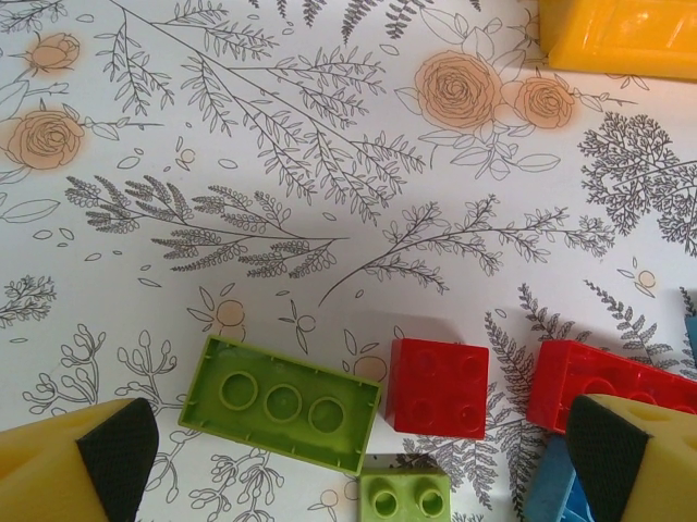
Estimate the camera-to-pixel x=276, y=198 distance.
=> 17.4 centimeters from the camera.
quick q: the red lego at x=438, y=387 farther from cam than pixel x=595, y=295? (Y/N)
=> N
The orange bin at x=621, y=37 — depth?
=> Its depth is about 16.8 centimeters.
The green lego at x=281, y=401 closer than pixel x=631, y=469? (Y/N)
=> N
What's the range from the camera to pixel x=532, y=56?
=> 19.8 centimeters from the camera.
